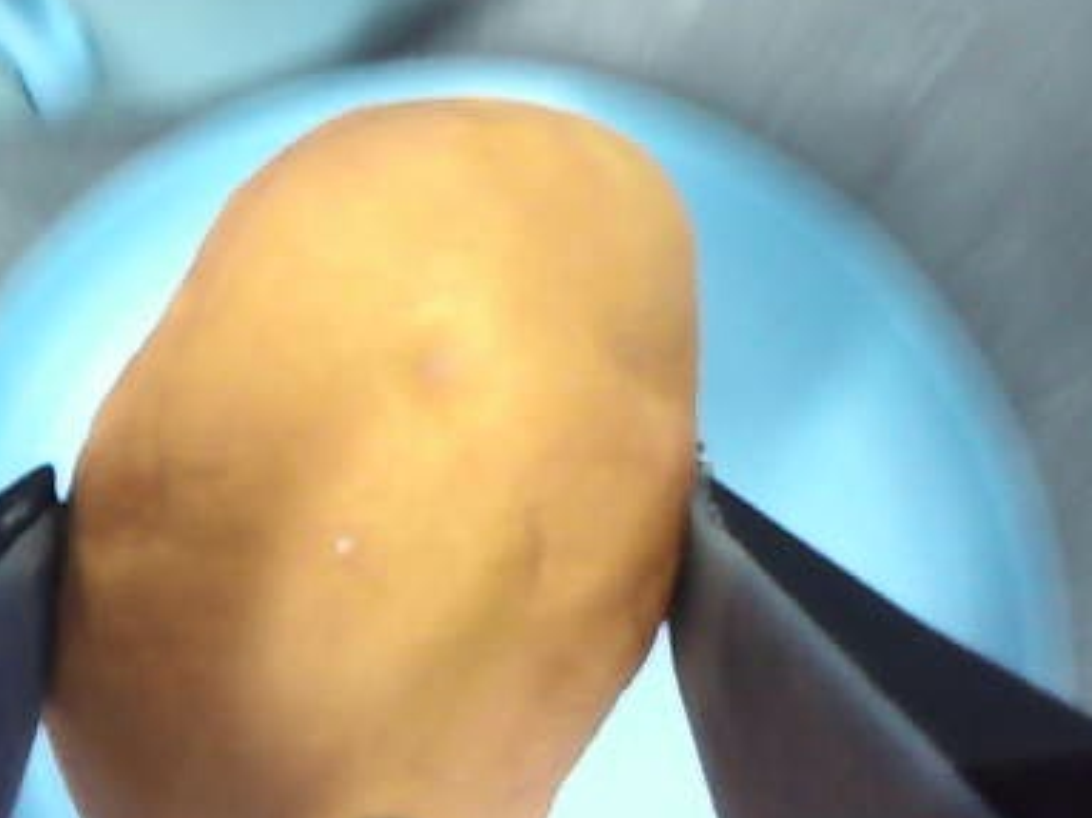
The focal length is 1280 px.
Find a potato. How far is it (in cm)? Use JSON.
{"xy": [377, 514], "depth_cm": 9.9}
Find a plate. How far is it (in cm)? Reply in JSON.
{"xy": [859, 420], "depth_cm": 24.1}
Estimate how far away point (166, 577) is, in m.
0.10
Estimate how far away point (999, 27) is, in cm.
25.9
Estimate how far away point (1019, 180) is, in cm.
25.4
